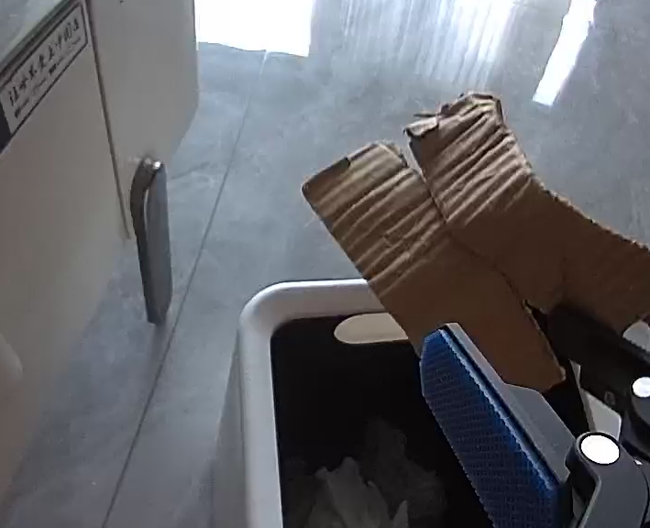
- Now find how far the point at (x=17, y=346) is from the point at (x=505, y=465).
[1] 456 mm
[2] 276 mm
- 2
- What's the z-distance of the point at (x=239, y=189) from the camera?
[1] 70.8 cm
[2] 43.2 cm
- 1
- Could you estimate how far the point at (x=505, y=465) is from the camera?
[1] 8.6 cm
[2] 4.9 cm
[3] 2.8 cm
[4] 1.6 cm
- 1
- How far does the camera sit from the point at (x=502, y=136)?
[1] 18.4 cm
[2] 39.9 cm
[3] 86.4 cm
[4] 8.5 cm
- 1
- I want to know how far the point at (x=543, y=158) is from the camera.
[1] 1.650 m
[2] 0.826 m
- 2
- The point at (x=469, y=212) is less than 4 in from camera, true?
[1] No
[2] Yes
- 1
